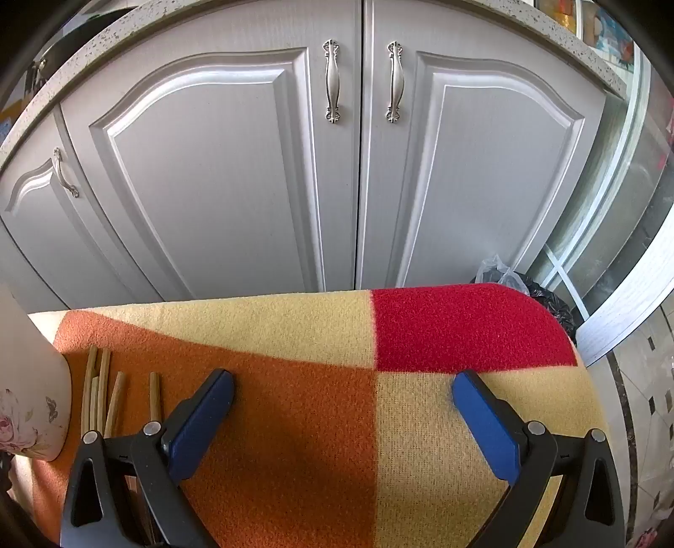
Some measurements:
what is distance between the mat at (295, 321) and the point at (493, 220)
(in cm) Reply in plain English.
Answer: 43.9 cm or so.
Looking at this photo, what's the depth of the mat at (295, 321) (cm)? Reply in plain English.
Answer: Roughly 12.7 cm.
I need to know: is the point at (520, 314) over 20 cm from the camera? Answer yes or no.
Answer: no
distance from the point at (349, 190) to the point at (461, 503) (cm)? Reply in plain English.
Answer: It comes to 36.7 cm.
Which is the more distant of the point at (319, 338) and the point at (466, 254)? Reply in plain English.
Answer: The more distant is the point at (466, 254).
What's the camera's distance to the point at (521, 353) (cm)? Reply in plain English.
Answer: Maybe 11.3 cm.
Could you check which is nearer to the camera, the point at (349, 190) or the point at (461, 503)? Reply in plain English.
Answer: The point at (461, 503) is the nearer one.
